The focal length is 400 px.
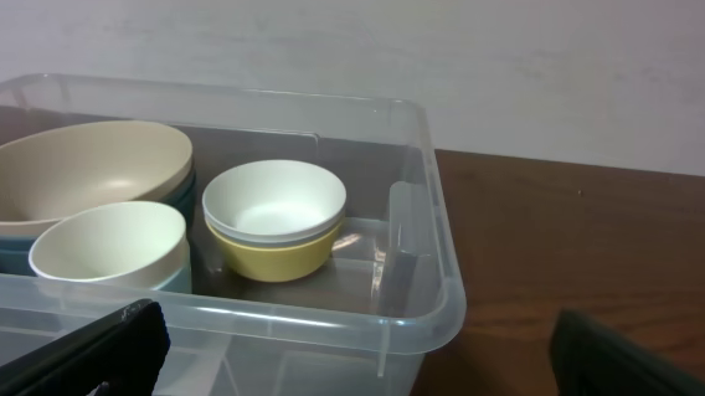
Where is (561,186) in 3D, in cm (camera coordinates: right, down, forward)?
(26.7, -1.4, 51.1)

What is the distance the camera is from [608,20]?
1.573 ft

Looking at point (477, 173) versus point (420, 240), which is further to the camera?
point (477, 173)

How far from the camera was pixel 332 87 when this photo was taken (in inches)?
22.34

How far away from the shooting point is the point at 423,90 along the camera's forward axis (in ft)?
1.811

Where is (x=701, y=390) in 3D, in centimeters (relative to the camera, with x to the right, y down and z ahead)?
(5.2, 2.9, 6.0)

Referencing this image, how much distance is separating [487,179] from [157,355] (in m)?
0.488

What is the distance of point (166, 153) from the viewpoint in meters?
0.366

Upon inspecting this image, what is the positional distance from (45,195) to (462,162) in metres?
0.478

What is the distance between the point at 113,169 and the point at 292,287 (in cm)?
20.3

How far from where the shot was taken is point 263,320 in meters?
0.145

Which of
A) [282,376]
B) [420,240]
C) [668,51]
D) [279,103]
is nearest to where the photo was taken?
[282,376]

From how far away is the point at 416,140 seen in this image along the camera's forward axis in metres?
0.290

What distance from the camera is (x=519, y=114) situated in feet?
1.815

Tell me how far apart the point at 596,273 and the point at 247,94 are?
0.359m

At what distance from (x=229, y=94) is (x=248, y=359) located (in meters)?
0.264

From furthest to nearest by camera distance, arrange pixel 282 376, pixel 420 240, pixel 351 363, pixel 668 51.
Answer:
pixel 668 51, pixel 420 240, pixel 282 376, pixel 351 363

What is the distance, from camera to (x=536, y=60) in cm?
51.3

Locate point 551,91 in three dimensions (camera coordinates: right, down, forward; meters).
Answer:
(0.265, -0.142, 0.530)

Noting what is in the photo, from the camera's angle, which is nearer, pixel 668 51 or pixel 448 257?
pixel 448 257

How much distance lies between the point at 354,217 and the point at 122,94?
0.834ft

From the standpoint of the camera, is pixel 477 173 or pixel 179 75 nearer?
pixel 477 173

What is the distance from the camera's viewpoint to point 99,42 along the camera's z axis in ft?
1.931
